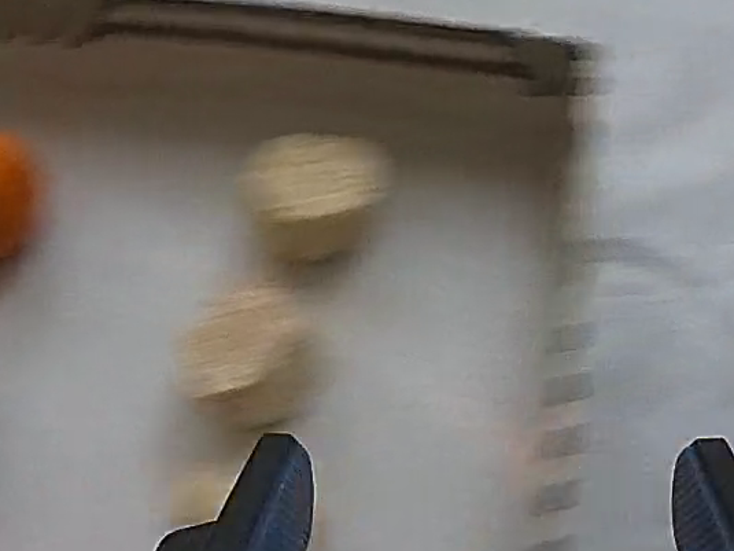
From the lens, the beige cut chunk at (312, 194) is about 18.7 centimeters away.
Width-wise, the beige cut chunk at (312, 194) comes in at 3.1 centimeters.
